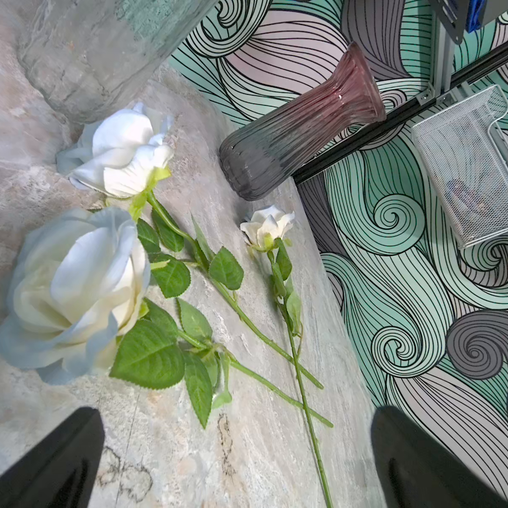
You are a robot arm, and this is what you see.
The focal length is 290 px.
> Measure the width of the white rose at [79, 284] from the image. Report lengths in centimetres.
That'd be about 6.6 centimetres.
